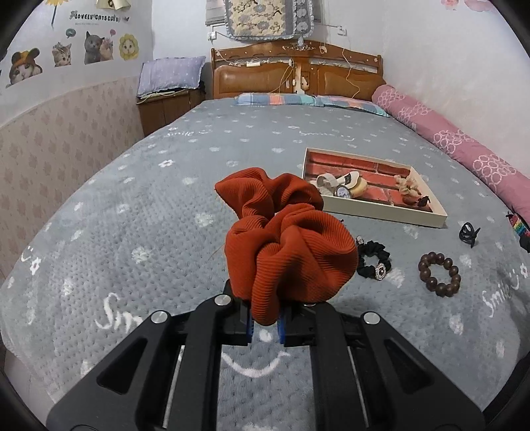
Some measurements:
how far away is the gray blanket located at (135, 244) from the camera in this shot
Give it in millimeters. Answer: 283
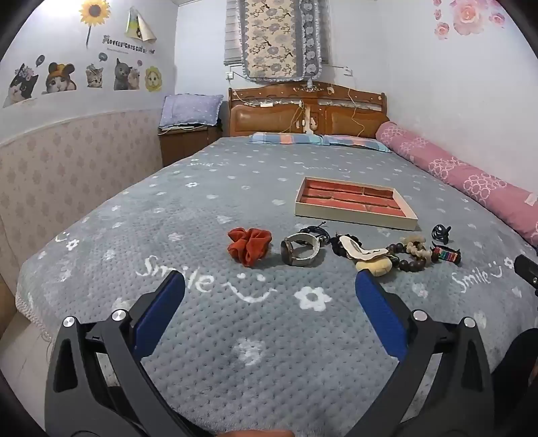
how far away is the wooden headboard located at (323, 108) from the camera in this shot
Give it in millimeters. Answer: 1959
